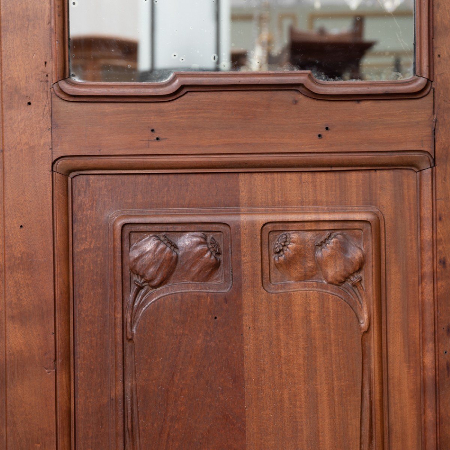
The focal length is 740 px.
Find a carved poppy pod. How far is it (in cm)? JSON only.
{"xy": [153, 259], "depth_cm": 87.9}
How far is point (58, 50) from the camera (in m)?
0.874
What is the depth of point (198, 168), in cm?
88.5
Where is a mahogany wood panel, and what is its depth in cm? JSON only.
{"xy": [241, 126], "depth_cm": 88.0}
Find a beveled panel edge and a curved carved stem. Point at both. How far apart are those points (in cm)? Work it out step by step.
Beveled panel edge: pixel (247, 161), depth ≈ 88.1 cm
Curved carved stem: pixel (130, 308), depth ≈ 88.3 cm
Offset in the image plane ≈ 22.4 cm
Depth offset = 88.3 − 88.1 = 0.2 cm
Straight-line distance = √(offset in the image plane² + depth offset²) = √(22.4² + 0.2²) = 22.4 cm
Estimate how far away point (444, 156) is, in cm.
88.6
